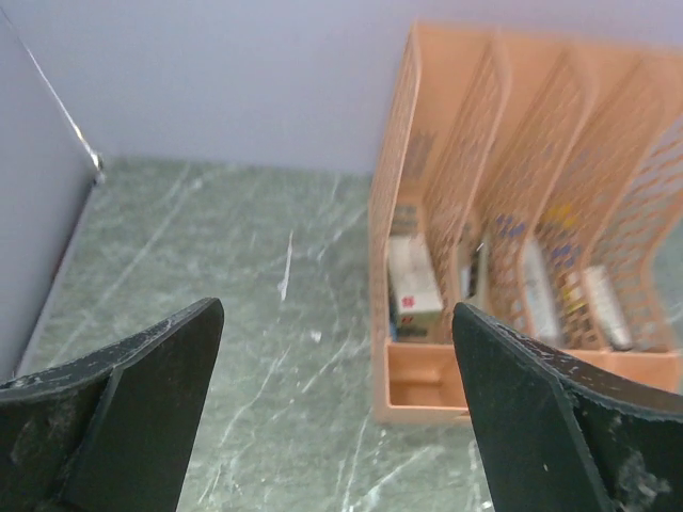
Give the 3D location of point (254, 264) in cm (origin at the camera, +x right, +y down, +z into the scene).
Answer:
(-11.5, 0.7, 55.9)

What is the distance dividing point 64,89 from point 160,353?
0.594 metres

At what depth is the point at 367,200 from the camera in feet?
2.066

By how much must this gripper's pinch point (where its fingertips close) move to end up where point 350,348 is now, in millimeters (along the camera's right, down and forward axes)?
(11, 91, 362)

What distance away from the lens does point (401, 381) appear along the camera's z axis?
0.491 meters

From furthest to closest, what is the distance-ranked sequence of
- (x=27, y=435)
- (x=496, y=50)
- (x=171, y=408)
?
(x=496, y=50), (x=171, y=408), (x=27, y=435)

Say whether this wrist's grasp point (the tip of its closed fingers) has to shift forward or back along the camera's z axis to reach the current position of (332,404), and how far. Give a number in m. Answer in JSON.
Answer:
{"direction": "forward", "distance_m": 0.326}

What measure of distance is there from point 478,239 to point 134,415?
1.778 feet

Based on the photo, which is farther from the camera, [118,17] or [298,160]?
[298,160]

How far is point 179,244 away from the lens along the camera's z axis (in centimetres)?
56.4

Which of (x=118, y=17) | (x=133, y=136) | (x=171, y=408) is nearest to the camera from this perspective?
(x=171, y=408)

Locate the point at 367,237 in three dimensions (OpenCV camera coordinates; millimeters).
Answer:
(39, -31, 596)

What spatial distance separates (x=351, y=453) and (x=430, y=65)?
420 millimetres

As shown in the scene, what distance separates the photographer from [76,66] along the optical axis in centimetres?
50.8

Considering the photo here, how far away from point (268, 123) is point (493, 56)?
0.308 m

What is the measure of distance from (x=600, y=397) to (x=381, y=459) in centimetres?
42.8

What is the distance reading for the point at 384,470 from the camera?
446mm

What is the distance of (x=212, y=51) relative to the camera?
19.19 inches

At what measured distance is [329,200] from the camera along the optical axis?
625 mm

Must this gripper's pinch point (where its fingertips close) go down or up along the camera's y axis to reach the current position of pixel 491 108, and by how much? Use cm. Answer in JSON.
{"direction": "up", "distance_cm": 16.2}

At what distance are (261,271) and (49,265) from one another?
28.1 centimetres

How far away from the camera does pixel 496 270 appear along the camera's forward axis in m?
0.542

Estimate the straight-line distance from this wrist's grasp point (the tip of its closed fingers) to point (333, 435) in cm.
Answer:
35.7

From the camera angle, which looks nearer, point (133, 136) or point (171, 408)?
point (171, 408)

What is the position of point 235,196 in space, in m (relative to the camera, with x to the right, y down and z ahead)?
(-0.154, -0.091, 0.613)

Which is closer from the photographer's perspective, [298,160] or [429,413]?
[429,413]

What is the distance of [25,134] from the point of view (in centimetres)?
49.3
